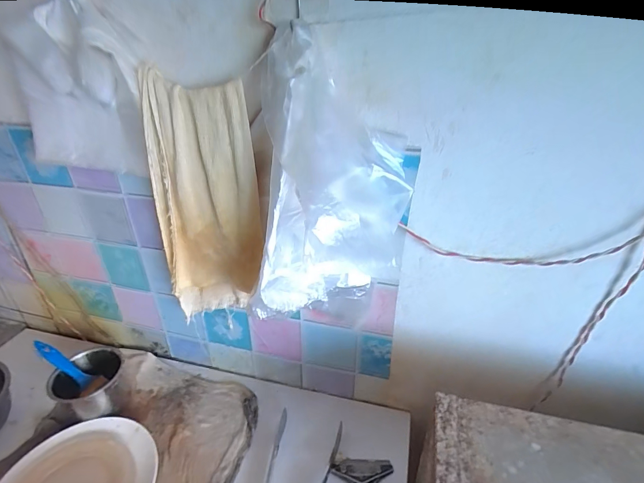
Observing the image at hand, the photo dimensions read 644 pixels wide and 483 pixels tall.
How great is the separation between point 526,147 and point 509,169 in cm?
2.8

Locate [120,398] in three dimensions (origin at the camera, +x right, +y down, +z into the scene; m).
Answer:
(-0.385, 0.301, 0.682)

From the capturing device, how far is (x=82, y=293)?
0.76m

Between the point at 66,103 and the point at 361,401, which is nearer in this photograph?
the point at 66,103

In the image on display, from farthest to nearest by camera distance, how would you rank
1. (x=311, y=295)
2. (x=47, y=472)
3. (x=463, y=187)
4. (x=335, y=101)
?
(x=47, y=472) → (x=311, y=295) → (x=463, y=187) → (x=335, y=101)

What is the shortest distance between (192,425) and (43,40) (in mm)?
621

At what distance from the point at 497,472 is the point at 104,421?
620mm

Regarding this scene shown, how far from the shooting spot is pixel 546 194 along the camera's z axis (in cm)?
40.5

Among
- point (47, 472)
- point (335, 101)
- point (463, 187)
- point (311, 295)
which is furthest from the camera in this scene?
point (47, 472)

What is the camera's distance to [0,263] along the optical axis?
2.555ft

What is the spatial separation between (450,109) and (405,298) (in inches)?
10.53

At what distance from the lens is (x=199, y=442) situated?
60.6cm

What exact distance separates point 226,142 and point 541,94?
1.174 ft

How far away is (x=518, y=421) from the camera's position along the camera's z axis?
0.40 meters

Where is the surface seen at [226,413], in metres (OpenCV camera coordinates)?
(-0.174, 0.314, 0.648)

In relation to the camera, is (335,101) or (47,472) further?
(47,472)

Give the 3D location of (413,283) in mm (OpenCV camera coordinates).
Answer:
(131, 60, 510)

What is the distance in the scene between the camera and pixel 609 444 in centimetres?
37.1

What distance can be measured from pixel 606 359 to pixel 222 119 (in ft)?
1.95

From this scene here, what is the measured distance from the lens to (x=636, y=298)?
431 mm

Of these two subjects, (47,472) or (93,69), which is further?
(47,472)

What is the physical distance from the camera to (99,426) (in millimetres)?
614

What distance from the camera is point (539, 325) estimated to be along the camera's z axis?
49.3cm
